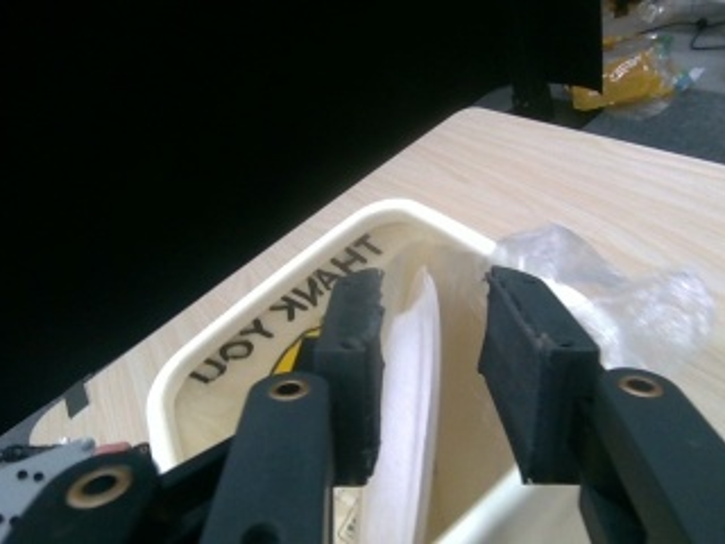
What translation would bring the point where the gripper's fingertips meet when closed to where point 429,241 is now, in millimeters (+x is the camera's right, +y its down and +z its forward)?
(17, -21, 121)

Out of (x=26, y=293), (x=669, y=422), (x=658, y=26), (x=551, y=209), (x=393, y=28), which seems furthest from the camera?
(x=658, y=26)

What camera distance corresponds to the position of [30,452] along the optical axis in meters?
0.261

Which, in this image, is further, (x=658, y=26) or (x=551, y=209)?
(x=658, y=26)

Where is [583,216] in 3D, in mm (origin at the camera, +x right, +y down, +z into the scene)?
(183, -46, 397)

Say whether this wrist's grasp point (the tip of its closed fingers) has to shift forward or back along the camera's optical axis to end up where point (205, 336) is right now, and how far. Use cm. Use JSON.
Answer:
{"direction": "forward", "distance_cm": 12.8}

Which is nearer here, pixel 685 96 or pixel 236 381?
pixel 236 381

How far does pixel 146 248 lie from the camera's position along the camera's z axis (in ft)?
4.079

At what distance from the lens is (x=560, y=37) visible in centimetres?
141.4

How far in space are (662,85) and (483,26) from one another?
0.613m

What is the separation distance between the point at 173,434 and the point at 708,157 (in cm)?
149.8

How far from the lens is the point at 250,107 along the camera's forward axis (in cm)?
121.2

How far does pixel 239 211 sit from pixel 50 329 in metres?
0.530

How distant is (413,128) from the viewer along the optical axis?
1487 mm

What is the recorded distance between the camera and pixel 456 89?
1511mm

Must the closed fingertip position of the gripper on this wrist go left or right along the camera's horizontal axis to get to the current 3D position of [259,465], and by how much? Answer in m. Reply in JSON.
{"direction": "left", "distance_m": 0.027}

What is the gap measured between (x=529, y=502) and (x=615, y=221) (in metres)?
0.308

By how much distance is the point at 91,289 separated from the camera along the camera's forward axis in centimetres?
122.6

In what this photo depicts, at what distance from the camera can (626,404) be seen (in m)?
0.065

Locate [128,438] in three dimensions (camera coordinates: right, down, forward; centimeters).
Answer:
(-20.0, 14.3, 43.2)

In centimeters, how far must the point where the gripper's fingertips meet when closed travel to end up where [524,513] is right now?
7.1

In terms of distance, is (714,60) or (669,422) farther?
(714,60)

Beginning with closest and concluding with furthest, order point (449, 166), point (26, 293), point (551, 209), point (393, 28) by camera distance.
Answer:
point (551, 209)
point (449, 166)
point (26, 293)
point (393, 28)

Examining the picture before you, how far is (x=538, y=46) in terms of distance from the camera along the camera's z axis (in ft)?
4.838

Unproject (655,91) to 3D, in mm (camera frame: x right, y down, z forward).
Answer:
(945, -580, 1526)

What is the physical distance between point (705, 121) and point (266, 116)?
4.057 ft

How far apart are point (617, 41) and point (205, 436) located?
2106 mm
